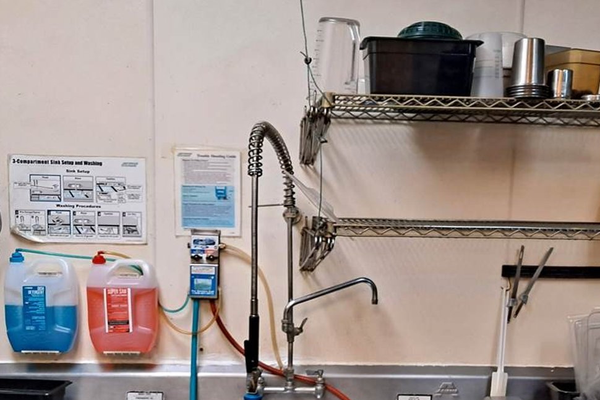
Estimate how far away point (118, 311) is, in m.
2.179
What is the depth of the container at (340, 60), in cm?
194.6
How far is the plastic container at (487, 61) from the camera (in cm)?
199.8
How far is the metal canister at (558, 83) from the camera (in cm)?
194.3
